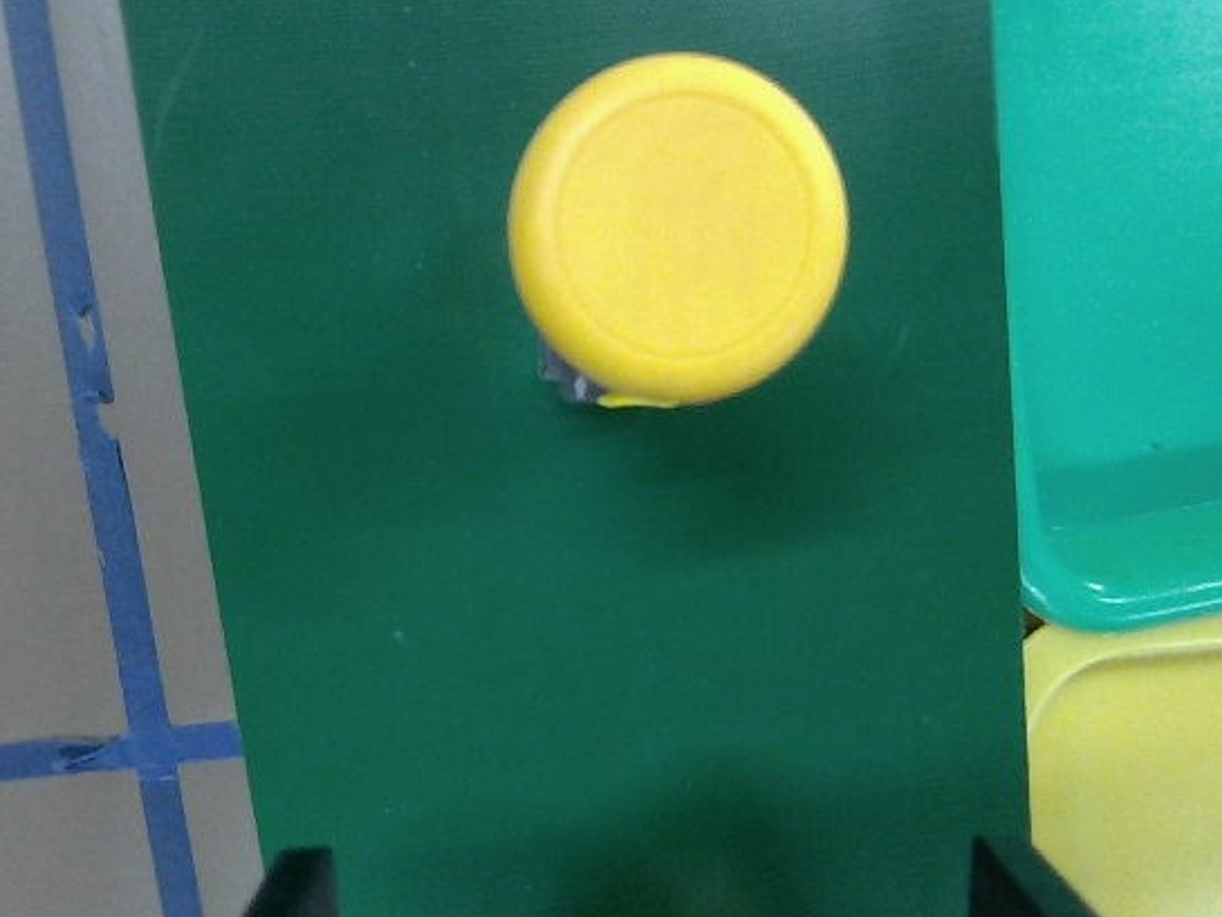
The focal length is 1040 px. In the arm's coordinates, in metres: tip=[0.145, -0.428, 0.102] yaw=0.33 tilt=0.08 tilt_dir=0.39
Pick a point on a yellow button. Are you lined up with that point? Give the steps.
Yellow button: at (678, 200)
Spot straight below the gripper: (617, 778)
Gap right in the image ≈ 0.001 m
Gap up in the image ≈ 0.097 m
Image right, in the arm's axes = (cos(yaw), sin(yaw)) = (cos(0.33), sin(0.33)) = (0.946, 0.324)
Image up, in the arm's axes = (-sin(yaw), cos(yaw)) = (-0.324, 0.946)
Move = gap right × image right + gap up × image up = 0.001 × (0.946, 0.324) + 0.097 × (-0.324, 0.946) = (-0.030, 0.092) m
Target = tip + move = (0.145, -0.428) + (-0.030, 0.092) = (0.115, -0.336) m
Distance to move = √((-0.030)² + 0.092²) = 0.097 m
Lined up (within 0.02 m)? 0.097 ≥ 0.02, so no
